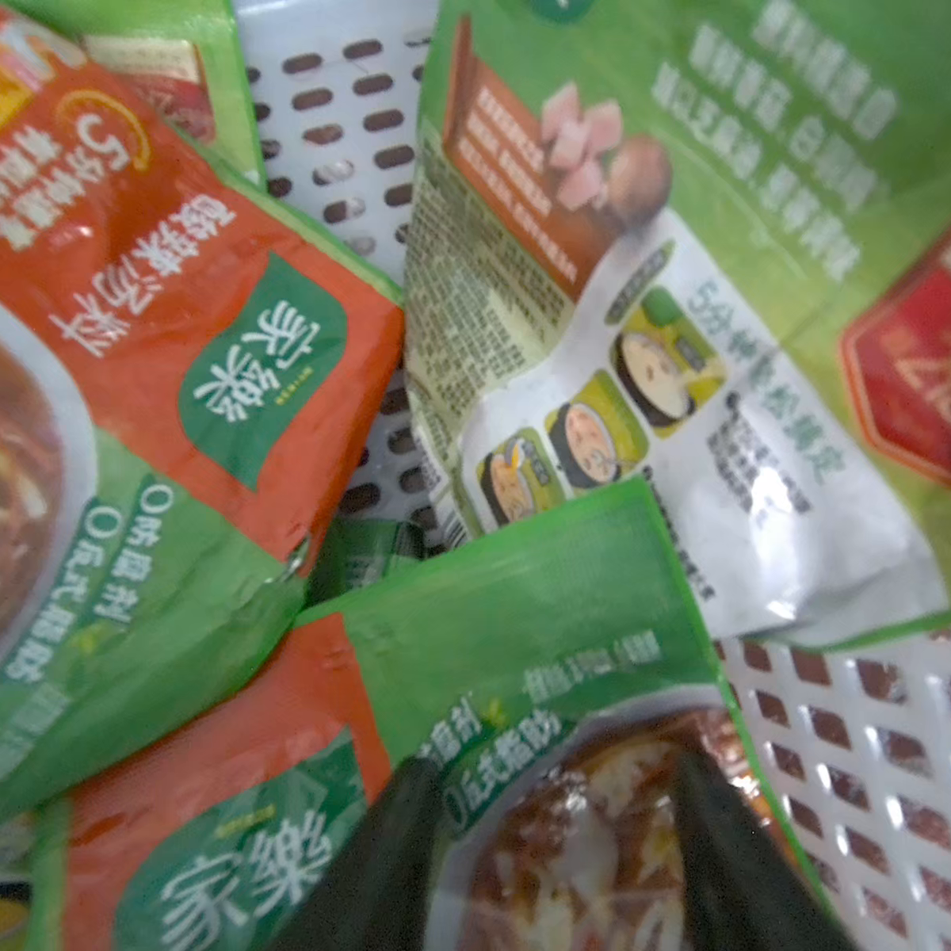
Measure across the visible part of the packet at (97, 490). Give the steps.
Physical size ≈ 12.7 cm
Opposite edges: (97, 66), (97, 770)
Size in pixels = 770 - 66 = 704 px
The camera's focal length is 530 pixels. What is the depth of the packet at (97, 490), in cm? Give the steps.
Depth = focal length * physical size / size in pixels = 530 * 12.7 / 704 = 9.6 cm
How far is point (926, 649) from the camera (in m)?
0.07
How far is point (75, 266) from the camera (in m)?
0.10
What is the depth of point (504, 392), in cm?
10.0
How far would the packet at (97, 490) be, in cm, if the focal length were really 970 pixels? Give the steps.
Depth = focal length * physical size / size in pixels = 970 * 12.7 / 704 = 17.5 cm
